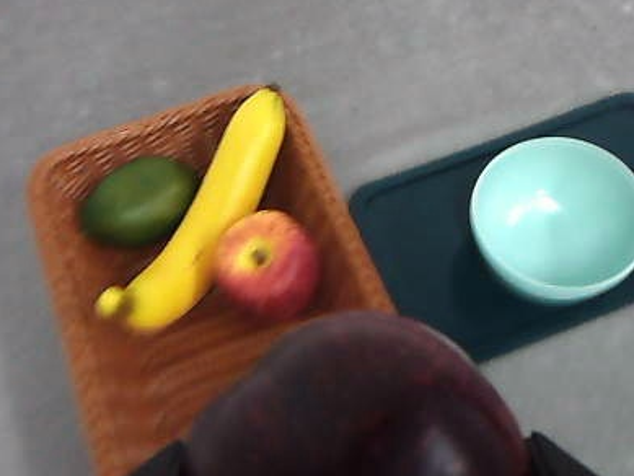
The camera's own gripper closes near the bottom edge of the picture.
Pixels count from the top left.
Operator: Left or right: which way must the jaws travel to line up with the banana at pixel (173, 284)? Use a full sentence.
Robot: Relative to my fingers, the banana at pixel (173, 284) is on my left.
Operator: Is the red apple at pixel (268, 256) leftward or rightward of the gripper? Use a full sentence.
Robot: Relative to the end effector, the red apple at pixel (268, 256) falls on the left.
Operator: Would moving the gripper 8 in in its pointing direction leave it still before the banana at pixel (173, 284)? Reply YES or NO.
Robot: YES
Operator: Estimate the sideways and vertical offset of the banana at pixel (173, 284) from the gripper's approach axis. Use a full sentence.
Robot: It's 4.9 in left and 3.9 in down in the gripper's frame.
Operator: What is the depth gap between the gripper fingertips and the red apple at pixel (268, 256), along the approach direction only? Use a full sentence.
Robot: Looking down the gripper's axis, the fingertips are behind the red apple at pixel (268, 256) by 13.6 in.
